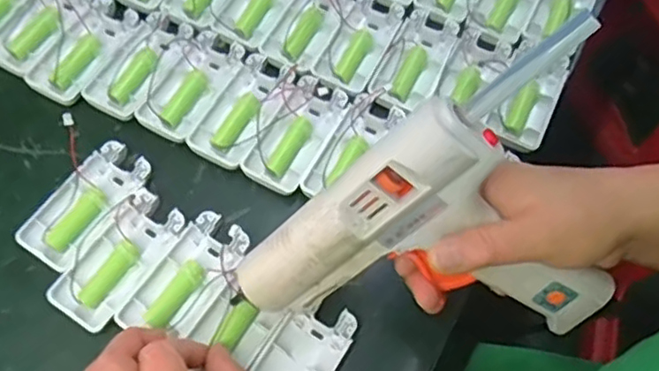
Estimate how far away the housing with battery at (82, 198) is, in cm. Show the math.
Endpoints: (125, 144), (28, 251)
Actual size: about 10.1 cm
Size in pixels = sqrt((125 - 28)^2 + (251 - 144)^2) = 144 px
Focal length: about 640 px
Depth = focal length * actual size / size in pixels = 640 * 10.1 / 144 = 44.9 cm
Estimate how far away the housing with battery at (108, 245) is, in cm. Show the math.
Endpoints: (176, 208), (77, 324)
Actual size: about 10.2 cm
Size in pixels = sqrt((176 - 77)^2 + (324 - 208)^2) = 153 px
Depth = focal length * actual size / size in pixels = 640 * 10.2 / 153 = 42.7 cm
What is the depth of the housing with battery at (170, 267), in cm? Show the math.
Endpoints: (217, 214), (123, 327)
Actual size: about 9.8 cm
Size in pixels = sqrt((217 - 123)^2 + (327 - 214)^2) = 147 px
Depth = focal length * actual size / size in pixels = 640 * 9.8 / 147 = 42.7 cm
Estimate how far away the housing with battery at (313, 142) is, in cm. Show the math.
Endpoints: (337, 89), (262, 185)
Actual size: about 9.0 cm
Size in pixels = sqrt((337 - 262)^2 + (185 - 89)^2) = 122 px
Depth = focal length * actual size / size in pixels = 640 * 9.0 / 122 = 47.2 cm
